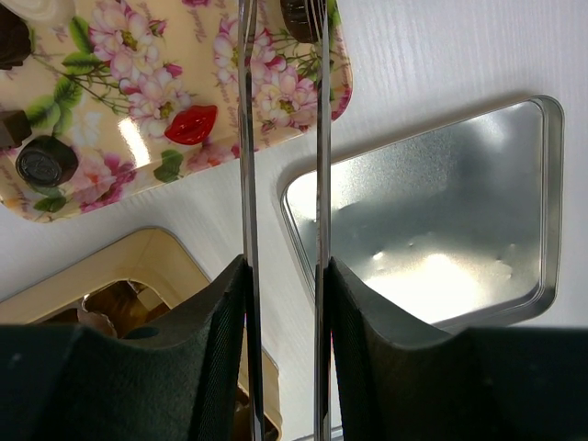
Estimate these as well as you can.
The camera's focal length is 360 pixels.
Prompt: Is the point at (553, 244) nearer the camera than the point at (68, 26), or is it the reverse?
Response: point at (68, 26)

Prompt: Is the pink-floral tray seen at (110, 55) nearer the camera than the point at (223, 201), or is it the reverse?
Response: pink-floral tray seen at (110, 55)

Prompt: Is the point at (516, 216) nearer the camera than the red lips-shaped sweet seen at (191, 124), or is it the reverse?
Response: red lips-shaped sweet seen at (191, 124)

